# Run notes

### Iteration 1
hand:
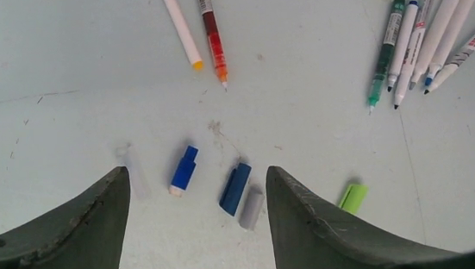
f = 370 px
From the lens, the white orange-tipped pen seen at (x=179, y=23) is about 29.2 centimeters away.
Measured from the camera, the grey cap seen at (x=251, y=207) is 30.1 centimeters away.
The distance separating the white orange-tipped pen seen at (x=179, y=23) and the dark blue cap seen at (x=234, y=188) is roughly 13.9 centimeters.

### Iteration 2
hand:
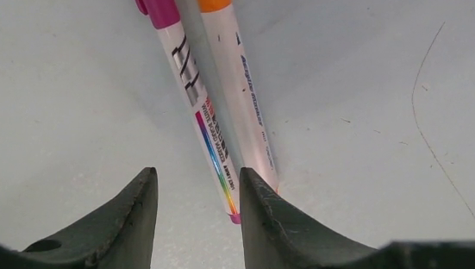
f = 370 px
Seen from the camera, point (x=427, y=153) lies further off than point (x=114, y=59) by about 4.8 centimeters.
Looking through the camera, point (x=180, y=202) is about 18.3 centimeters away.

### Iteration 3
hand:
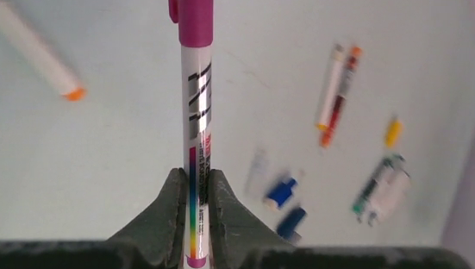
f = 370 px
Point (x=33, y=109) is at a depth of 18.5 centimeters.

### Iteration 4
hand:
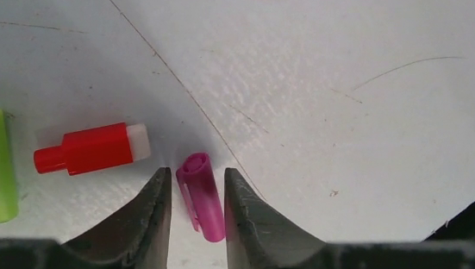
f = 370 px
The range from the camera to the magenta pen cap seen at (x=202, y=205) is 14.9 centimeters.
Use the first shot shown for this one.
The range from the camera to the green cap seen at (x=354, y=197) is 32.3 centimeters.

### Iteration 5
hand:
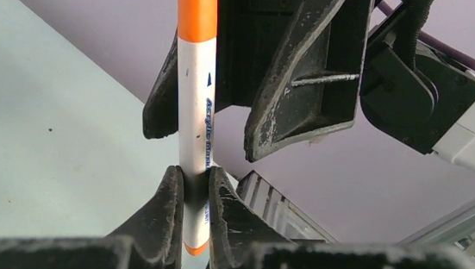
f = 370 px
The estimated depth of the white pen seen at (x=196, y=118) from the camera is 12.5 centimeters.
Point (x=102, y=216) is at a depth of 42.4 centimeters.
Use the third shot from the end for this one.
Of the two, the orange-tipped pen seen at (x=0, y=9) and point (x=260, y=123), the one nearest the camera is the orange-tipped pen seen at (x=0, y=9).
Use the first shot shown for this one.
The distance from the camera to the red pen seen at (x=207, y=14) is 29.8 centimeters.

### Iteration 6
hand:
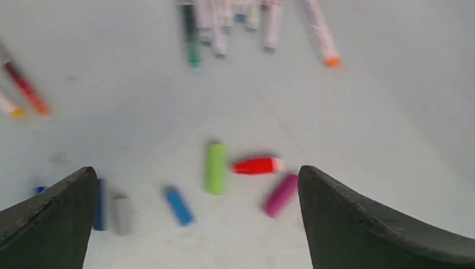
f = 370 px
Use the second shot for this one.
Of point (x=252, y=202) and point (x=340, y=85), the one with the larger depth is point (x=340, y=85).
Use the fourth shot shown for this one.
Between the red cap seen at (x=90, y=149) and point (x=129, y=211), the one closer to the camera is point (x=129, y=211).
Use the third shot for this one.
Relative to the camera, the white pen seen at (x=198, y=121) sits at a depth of 12.4 centimeters.
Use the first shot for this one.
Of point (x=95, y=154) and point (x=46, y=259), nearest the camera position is point (x=46, y=259).
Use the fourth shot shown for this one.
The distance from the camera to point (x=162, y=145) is 14.8 centimeters.
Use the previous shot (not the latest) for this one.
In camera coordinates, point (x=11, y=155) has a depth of 39.6 centimeters.
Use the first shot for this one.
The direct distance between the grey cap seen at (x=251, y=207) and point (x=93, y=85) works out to 15.8 centimeters.
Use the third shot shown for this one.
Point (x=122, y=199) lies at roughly 23.4 centimeters from the camera.
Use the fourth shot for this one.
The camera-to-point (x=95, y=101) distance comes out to 13.3 centimeters.
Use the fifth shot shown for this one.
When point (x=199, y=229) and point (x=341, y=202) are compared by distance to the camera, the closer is point (x=199, y=229).
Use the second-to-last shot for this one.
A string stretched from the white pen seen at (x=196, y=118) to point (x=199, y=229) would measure 4.3 centimeters.
